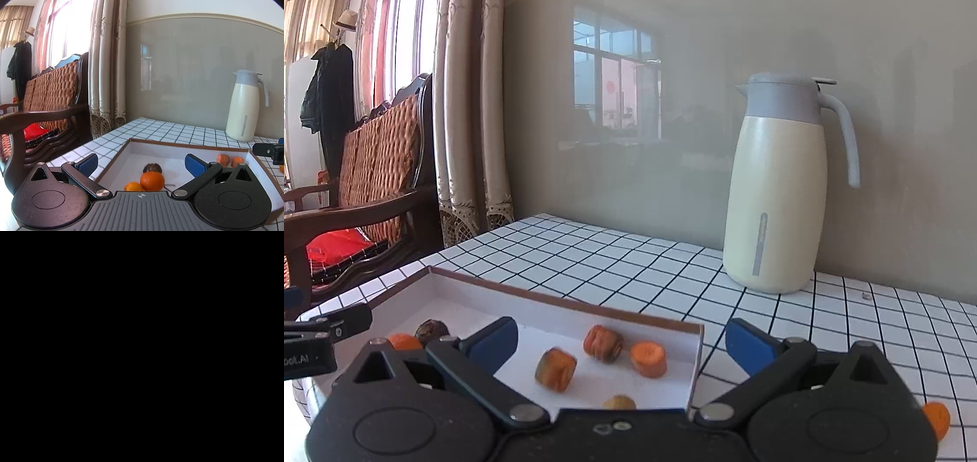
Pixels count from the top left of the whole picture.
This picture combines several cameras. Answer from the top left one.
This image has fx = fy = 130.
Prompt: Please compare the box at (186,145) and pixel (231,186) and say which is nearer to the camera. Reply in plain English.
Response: The closer one is pixel (231,186).

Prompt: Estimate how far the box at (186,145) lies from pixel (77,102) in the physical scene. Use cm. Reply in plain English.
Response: Best guess: 65.7 centimetres.

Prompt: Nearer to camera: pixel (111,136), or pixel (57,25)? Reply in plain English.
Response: Pixel (111,136) is nearer the lens.

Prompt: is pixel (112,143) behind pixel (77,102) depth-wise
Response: nope

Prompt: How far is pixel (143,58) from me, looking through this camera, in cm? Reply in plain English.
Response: Its depth is about 64.6 centimetres.

